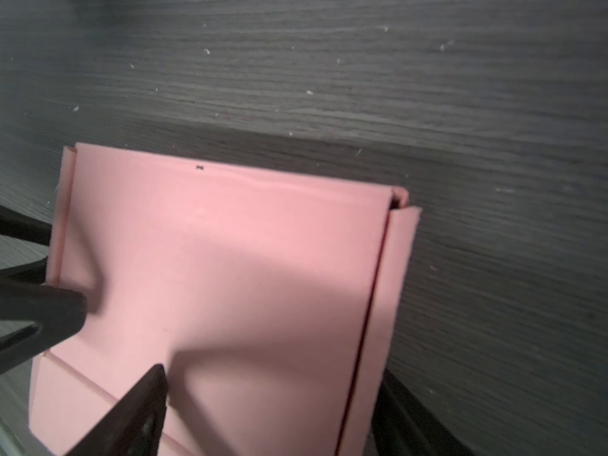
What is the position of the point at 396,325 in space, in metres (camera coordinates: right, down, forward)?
(0.037, 0.037, 0.110)

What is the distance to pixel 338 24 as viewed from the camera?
0.392 feet

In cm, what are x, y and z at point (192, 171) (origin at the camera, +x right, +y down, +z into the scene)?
(-4.2, -1.9, 8.9)

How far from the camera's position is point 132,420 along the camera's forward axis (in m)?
0.062

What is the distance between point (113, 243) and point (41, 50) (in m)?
0.221

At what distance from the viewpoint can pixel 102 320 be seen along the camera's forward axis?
0.099 metres

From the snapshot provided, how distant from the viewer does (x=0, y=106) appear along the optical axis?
20.7cm

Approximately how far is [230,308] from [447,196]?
0.296ft

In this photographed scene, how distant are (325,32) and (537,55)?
79 millimetres

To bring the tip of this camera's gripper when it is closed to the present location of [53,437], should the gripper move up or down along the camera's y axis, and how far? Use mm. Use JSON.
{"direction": "down", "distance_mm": 41}

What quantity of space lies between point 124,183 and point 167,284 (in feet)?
0.146

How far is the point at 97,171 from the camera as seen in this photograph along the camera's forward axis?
102mm

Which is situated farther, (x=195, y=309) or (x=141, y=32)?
(x=141, y=32)

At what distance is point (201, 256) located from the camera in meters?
0.088

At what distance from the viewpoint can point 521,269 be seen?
100 mm

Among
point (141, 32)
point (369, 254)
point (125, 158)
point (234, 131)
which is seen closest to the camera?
point (369, 254)

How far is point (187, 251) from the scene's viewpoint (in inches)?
3.52

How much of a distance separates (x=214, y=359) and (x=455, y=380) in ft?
0.295

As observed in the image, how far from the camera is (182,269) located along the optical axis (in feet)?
0.295

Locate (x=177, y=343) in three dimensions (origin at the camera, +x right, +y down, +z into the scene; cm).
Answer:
(-4.7, 4.0, 8.9)

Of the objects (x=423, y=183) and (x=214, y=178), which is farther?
(x=423, y=183)

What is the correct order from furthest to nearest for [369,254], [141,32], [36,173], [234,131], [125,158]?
[36,173]
[141,32]
[234,131]
[125,158]
[369,254]

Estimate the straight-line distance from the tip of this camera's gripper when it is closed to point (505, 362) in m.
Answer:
0.083

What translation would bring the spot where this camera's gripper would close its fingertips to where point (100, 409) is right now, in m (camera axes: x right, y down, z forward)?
(-0.074, 0.021, 0.003)

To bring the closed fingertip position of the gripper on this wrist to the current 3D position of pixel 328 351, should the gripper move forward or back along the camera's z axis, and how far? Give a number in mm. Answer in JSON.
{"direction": "back", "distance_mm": 18}

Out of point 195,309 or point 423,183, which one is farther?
point 423,183
